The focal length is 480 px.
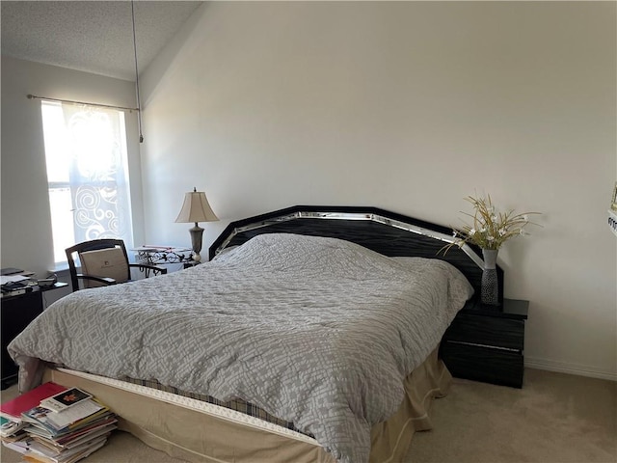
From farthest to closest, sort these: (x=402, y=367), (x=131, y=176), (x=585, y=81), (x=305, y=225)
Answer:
(x=131, y=176)
(x=305, y=225)
(x=585, y=81)
(x=402, y=367)

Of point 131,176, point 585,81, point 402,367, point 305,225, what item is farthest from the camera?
point 131,176

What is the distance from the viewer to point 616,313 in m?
3.00

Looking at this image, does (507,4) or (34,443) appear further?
(507,4)

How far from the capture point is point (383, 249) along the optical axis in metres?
3.59

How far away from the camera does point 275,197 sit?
13.4ft

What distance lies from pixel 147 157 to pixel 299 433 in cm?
357

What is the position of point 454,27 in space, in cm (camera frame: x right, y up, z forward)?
(100, 140, 326)

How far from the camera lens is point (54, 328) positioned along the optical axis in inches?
96.2

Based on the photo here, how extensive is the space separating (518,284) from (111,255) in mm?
3168

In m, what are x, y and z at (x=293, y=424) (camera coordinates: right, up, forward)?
(-0.06, -0.76, 1.87)

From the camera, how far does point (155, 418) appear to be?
2.27 meters

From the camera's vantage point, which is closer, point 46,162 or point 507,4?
point 507,4

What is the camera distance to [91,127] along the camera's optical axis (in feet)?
13.8

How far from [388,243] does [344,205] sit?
0.48 m

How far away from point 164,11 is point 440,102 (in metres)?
2.41

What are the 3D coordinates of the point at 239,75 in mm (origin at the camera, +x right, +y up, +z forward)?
(-596, 1346, 4113)

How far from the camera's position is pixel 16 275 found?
133 inches

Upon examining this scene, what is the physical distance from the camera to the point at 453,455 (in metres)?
2.24

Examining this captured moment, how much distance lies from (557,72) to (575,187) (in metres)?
0.73

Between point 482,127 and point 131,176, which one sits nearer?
point 482,127

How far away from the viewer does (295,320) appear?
2164 millimetres

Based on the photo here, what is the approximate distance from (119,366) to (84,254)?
187 cm
